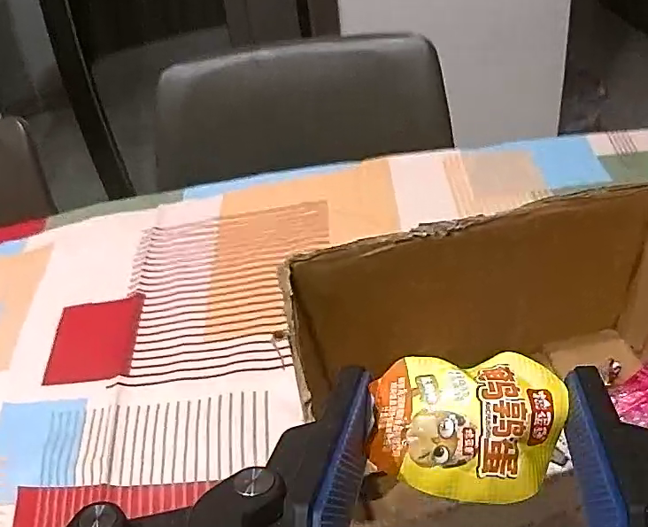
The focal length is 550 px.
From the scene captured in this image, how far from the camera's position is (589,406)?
0.302 ft

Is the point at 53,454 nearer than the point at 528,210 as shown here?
No

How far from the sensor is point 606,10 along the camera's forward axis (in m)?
2.786

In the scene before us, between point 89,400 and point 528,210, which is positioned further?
point 89,400

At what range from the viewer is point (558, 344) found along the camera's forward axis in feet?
1.211

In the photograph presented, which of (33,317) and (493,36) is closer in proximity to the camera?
(33,317)

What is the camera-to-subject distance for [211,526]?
0.243 ft

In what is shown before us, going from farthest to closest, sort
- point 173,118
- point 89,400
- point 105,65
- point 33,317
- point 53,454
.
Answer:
point 105,65, point 173,118, point 33,317, point 89,400, point 53,454

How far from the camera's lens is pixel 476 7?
120.0 centimetres

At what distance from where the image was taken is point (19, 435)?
0.417m

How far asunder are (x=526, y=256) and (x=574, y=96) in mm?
1553

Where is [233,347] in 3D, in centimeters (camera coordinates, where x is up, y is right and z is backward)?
(-6.9, -7.7, -44.8)

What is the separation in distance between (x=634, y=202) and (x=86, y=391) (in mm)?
452

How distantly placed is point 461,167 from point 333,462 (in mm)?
524

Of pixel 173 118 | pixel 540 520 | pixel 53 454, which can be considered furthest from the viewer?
pixel 173 118

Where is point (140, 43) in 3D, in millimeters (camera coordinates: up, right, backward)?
(1334, -1233, -3129)

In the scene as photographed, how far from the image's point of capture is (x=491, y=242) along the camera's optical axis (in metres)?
0.291

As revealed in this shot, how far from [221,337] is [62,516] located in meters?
0.207

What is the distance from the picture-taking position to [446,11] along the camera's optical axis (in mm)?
1211

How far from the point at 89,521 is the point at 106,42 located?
11.892ft

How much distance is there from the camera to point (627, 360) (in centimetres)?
35.2

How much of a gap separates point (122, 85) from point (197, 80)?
2480mm

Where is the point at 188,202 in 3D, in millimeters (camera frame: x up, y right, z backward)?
(67, -158, -609)
